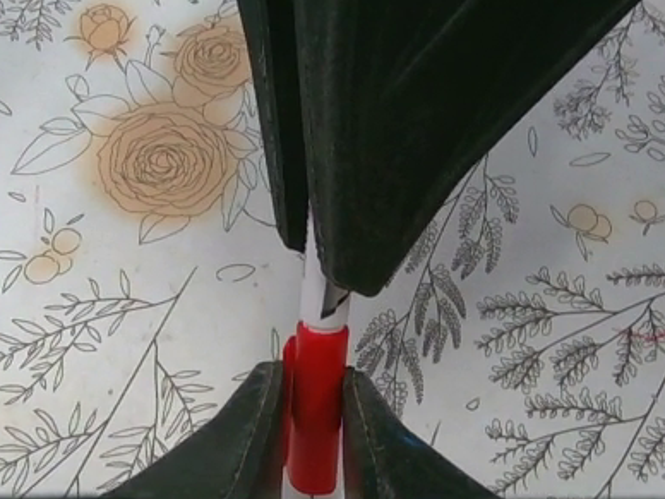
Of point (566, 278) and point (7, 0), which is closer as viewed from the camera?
point (566, 278)

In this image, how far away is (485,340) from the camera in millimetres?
186

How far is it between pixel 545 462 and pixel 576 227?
7.1 centimetres

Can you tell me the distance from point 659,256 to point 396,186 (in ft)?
0.393

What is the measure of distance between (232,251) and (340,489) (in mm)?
73

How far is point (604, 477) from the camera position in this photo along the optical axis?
0.171m

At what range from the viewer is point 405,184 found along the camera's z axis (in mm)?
119

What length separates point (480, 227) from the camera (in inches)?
7.92

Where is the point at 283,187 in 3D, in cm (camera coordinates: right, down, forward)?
(-0.9, -1.2, 13.0)

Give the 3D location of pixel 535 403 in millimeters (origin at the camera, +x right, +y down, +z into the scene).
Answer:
(55, 41, 179)

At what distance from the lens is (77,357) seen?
177 millimetres

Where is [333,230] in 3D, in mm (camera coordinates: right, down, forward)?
(0, -3, 118)

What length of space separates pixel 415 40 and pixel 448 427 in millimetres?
106

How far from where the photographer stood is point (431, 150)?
0.386 feet

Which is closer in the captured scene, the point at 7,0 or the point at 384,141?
the point at 384,141

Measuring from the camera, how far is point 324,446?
0.462ft

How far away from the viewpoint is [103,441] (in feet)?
0.549

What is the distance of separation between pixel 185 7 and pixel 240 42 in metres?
0.024

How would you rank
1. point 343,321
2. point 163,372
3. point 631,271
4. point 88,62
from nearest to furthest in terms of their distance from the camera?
1. point 343,321
2. point 163,372
3. point 631,271
4. point 88,62

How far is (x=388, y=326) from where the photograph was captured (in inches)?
7.31

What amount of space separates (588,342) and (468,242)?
0.044m

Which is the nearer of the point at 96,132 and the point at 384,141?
the point at 384,141

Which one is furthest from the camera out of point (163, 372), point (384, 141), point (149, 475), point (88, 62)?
point (88, 62)
